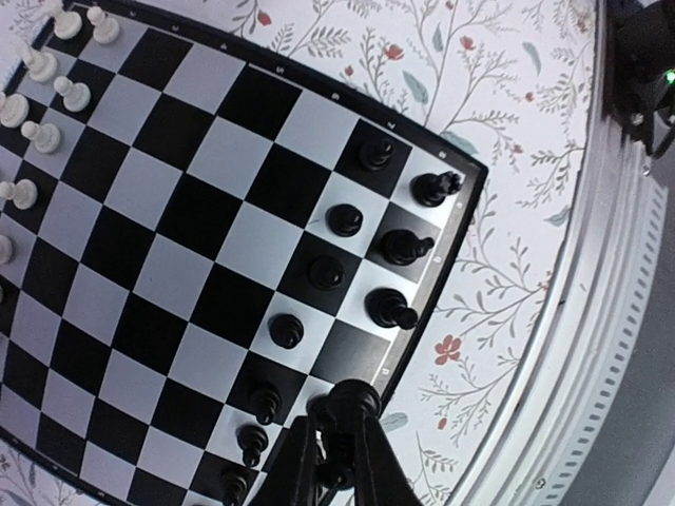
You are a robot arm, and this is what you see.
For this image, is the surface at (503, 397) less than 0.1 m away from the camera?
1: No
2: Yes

1

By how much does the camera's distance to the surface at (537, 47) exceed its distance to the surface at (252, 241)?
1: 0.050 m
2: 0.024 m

1

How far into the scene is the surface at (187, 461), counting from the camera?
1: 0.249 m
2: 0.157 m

2

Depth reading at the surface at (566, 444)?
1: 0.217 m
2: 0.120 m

1

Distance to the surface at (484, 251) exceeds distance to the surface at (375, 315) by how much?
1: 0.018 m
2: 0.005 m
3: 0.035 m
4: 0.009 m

3

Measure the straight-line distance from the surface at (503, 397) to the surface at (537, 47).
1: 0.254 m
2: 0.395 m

1

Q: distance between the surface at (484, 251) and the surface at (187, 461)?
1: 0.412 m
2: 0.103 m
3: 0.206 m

3

